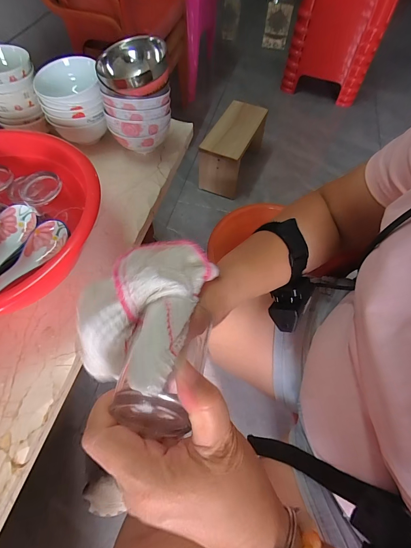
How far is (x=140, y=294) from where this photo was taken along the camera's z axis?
20.4cm

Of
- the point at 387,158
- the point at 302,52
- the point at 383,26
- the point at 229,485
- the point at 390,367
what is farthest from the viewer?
the point at 302,52

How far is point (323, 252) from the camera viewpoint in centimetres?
31.6

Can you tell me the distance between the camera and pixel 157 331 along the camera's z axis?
0.621 ft

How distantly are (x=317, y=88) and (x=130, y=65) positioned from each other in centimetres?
132.3

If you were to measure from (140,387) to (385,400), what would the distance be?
164 mm

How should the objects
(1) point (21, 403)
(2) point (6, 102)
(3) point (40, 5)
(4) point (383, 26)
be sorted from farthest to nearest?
(4) point (383, 26)
(3) point (40, 5)
(2) point (6, 102)
(1) point (21, 403)

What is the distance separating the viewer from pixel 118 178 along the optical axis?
0.497 meters

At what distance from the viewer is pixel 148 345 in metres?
0.180

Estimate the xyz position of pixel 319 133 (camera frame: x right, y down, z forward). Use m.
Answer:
(0.520, -0.641, 1.267)

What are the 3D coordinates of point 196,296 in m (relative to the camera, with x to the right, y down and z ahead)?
(-0.007, 0.016, 0.216)

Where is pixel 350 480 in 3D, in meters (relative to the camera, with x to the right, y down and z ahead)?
(0.135, 0.192, 0.273)

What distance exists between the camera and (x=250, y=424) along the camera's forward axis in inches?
29.19

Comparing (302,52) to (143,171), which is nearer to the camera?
(143,171)

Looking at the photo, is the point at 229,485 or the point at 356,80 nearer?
the point at 229,485

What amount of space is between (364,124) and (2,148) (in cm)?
153.8

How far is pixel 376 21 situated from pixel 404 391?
1508mm

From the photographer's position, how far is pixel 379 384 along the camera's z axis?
204mm

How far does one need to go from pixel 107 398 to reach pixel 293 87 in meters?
1.672

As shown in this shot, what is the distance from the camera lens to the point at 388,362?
0.652 feet

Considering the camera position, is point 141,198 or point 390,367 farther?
point 141,198

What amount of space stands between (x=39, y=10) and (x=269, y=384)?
1.156 meters

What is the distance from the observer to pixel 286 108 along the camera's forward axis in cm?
133.7
